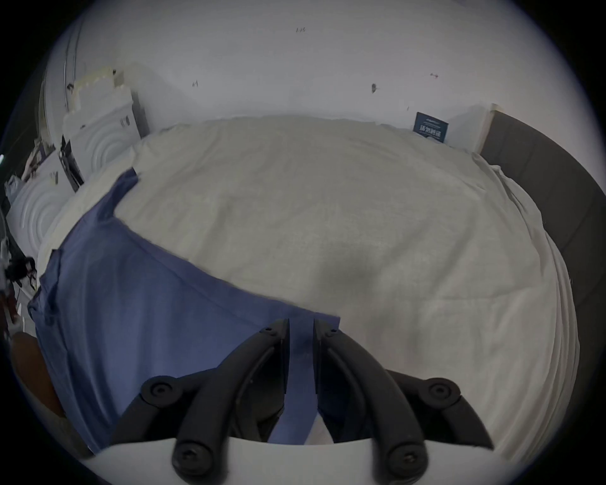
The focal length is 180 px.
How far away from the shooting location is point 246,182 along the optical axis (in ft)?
0.836

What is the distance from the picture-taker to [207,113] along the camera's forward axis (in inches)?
30.26

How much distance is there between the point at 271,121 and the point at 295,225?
21.83 inches

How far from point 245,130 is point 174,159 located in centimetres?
23.4

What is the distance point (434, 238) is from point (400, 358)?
0.148 m

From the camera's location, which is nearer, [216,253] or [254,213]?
[216,253]

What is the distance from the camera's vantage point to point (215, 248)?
176 mm

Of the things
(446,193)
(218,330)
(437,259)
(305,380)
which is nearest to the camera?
(305,380)

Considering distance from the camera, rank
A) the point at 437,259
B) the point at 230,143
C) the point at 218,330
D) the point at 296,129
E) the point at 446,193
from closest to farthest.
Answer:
1. the point at 218,330
2. the point at 437,259
3. the point at 446,193
4. the point at 230,143
5. the point at 296,129

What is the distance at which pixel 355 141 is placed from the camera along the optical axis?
0.372 meters

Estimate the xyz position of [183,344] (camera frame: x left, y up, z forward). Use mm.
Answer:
(99, -83, 111)

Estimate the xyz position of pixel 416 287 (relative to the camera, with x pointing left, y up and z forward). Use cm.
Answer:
(-11.0, -4.3, 14.7)

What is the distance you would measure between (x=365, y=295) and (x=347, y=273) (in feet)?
0.085

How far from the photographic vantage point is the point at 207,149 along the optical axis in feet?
1.227

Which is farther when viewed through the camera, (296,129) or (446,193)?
(296,129)

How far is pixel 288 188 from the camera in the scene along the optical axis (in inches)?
9.54

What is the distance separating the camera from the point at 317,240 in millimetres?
183

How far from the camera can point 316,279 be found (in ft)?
0.511

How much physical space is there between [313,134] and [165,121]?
4.021 ft

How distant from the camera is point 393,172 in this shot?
277mm

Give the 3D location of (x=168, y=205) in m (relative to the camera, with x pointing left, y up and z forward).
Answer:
(0.213, 0.058, 0.227)

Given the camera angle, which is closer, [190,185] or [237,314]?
[237,314]

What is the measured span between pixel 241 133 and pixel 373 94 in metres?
0.613
